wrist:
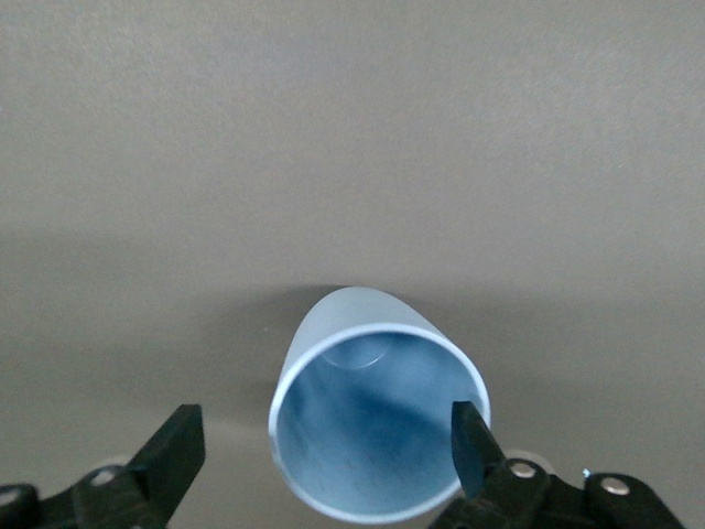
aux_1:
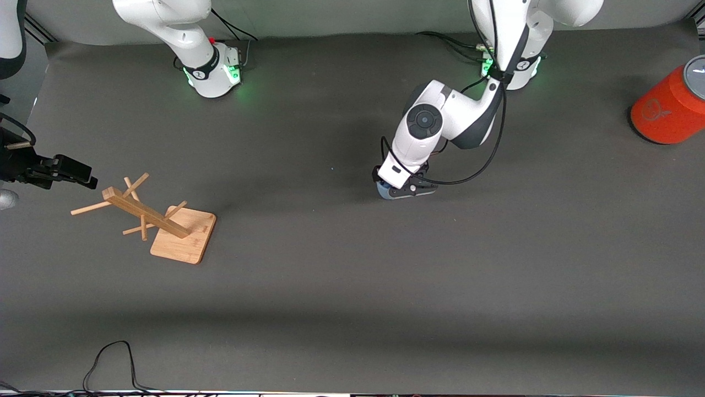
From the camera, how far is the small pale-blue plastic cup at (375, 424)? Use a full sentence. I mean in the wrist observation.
Looking through the camera, the small pale-blue plastic cup at (375, 424) is about 20.5 centimetres away.
